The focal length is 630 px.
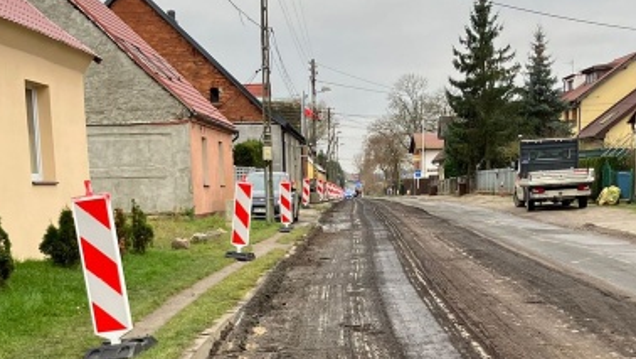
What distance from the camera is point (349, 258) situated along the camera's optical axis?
12.5 metres

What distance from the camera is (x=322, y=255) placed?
43.9 feet

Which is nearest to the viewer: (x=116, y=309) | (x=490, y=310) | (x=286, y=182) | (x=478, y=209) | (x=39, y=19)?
(x=116, y=309)

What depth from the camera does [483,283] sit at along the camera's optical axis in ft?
28.6

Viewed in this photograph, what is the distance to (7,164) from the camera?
1025 centimetres

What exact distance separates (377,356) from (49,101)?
338 inches

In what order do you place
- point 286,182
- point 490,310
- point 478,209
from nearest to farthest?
point 490,310 < point 286,182 < point 478,209

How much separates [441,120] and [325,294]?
211 ft

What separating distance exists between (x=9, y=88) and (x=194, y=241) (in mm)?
5666

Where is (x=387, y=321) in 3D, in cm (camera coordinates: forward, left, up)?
(684, -76, -153)

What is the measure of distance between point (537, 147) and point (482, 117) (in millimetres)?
20272

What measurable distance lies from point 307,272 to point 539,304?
4661 mm

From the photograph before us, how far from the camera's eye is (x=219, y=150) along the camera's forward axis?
24941mm

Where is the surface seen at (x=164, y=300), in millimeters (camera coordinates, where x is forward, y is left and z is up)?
(8270, 1931, -1534)

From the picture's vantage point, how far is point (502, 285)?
8.54 m

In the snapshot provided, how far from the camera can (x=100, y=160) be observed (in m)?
21.6

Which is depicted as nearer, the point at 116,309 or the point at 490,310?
the point at 116,309

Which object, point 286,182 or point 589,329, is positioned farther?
point 286,182

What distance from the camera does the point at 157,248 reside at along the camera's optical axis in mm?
13040

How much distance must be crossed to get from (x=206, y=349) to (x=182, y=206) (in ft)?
50.3

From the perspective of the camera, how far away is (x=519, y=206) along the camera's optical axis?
27.6 m

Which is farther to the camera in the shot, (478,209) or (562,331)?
(478,209)

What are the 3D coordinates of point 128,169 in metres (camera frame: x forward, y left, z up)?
(21.39, 6.12, 0.33)
